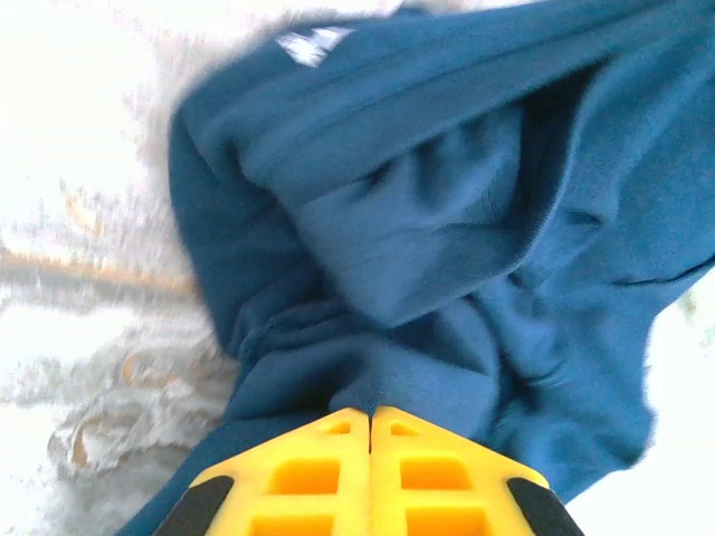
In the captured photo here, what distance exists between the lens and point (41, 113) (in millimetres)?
151

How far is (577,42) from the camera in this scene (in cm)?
11.2

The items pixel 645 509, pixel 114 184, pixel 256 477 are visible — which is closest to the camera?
pixel 256 477

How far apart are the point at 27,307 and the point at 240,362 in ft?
0.23

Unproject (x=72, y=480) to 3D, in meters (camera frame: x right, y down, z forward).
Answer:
(-0.090, 0.065, 0.134)

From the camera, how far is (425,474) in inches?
2.84

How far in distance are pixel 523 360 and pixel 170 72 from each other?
17.7 centimetres

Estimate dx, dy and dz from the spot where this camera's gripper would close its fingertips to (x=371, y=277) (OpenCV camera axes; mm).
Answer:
(1, -33, 21)

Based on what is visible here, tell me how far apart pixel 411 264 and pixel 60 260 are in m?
0.12

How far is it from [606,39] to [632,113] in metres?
0.03

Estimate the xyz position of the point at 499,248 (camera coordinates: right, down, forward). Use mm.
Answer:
(36, -5, 117)

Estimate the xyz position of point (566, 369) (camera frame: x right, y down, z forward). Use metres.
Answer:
(0.074, 0.036, 0.157)

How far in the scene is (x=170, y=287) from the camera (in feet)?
0.53

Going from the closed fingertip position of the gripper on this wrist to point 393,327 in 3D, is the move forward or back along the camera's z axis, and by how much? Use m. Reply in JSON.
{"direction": "forward", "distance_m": 0.024}

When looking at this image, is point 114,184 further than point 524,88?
Yes

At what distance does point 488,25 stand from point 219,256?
0.11 meters

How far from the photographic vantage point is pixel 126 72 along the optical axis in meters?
0.17

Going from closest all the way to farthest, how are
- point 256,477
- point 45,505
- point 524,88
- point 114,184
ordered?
point 256,477 < point 524,88 < point 45,505 < point 114,184

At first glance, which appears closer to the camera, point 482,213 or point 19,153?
point 482,213

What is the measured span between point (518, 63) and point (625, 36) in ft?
0.10

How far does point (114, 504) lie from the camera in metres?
0.14

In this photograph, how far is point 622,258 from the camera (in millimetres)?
157

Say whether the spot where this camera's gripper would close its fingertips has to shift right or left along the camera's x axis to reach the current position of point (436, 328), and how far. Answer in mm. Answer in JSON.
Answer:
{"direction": "right", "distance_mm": 19}

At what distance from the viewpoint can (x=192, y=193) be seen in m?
0.15

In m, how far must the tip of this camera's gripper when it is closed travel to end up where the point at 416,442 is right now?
0.02

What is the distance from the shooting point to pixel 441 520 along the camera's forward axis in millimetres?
59

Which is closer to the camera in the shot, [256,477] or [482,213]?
[256,477]
